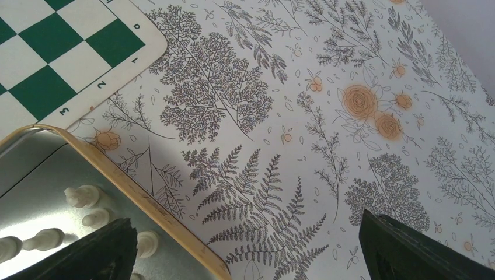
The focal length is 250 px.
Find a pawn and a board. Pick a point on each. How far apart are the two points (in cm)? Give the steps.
Pawn: at (46, 240), depth: about 18.4 cm
Board: at (79, 45), depth: about 22.5 cm
Gap in the image plane: about 16.1 cm
Depth gap = 22.5 - 18.4 = 4.1 cm
Total distance = sqrt(gap in the image plane^2 + depth gap^2) = sqrt(16.1^2 + 4.1^2) = 16.6 cm
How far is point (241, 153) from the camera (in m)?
0.23
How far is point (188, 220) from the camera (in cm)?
21.4
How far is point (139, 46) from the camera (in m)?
0.23
